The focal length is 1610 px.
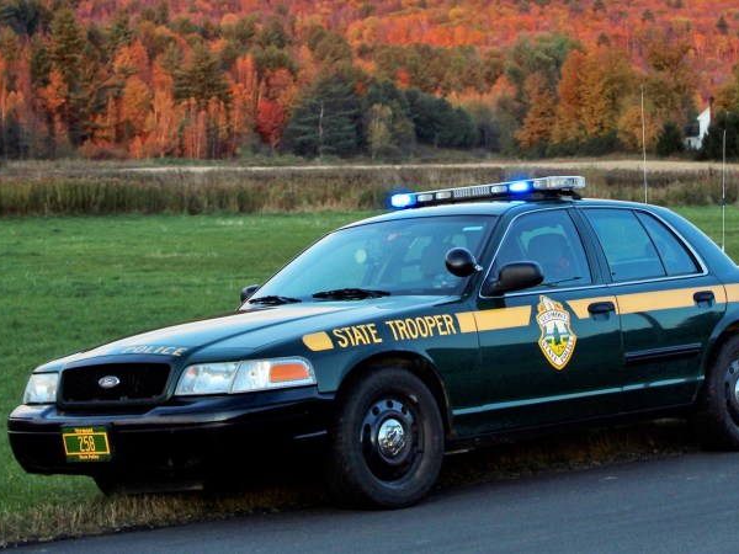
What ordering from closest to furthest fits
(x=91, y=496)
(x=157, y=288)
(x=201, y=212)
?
(x=91, y=496), (x=157, y=288), (x=201, y=212)

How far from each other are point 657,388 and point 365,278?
1.77 m

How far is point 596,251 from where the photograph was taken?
9.12 meters

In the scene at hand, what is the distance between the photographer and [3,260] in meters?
30.4

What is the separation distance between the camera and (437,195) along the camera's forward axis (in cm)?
971

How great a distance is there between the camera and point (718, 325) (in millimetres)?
9430

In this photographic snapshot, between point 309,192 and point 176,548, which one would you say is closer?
point 176,548

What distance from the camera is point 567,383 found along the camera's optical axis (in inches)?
337

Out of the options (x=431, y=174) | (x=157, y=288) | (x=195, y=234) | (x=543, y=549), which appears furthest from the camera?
(x=431, y=174)

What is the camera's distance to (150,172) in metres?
56.2

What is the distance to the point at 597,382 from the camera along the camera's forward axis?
8709mm

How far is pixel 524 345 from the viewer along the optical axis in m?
8.37

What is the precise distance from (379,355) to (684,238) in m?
2.73

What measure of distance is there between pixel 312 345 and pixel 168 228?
3277 centimetres

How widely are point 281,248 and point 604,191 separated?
68.9 ft

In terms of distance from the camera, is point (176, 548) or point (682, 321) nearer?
point (176, 548)

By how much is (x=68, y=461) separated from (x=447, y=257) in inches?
86.0

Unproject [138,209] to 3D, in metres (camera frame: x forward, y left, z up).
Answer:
(46.15, 6.63, 1.93)

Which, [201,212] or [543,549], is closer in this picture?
[543,549]

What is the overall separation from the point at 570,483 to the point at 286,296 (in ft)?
6.16

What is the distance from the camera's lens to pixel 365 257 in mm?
9024

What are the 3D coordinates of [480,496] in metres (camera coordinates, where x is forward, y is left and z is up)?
(8.13, -0.56, -1.11)

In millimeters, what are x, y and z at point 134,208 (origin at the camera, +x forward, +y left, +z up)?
(46084, 6727, 1960)
